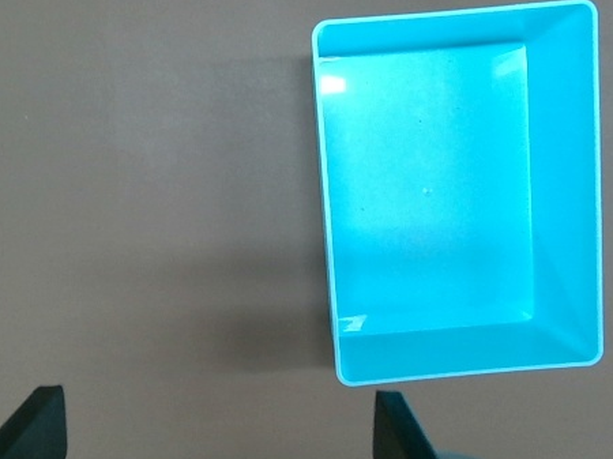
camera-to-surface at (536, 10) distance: 45.7 centimetres.
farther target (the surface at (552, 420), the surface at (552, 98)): The surface at (552, 420).
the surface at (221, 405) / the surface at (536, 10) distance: 49.0 centimetres.
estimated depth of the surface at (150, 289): 55.1 centimetres.
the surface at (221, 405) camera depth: 57.5 centimetres.
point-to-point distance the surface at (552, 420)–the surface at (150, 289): 46.4 centimetres.
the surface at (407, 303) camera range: 58.1 centimetres.
